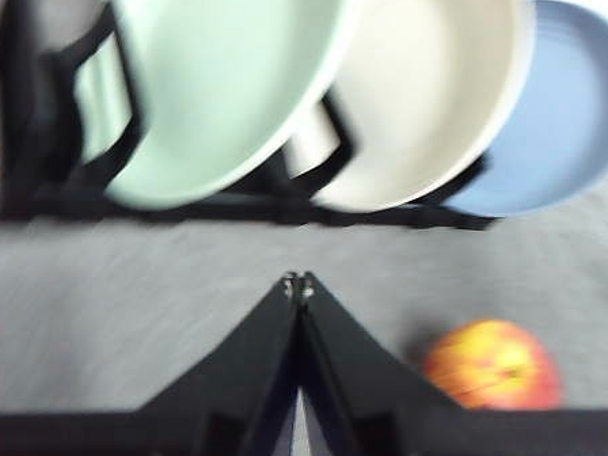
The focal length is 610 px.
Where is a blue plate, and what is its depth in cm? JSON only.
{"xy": [569, 128], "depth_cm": 49.2}
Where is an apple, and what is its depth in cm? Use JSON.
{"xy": [487, 364], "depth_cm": 35.0}
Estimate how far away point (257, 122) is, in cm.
30.9
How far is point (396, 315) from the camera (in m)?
0.42
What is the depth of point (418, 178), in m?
0.38
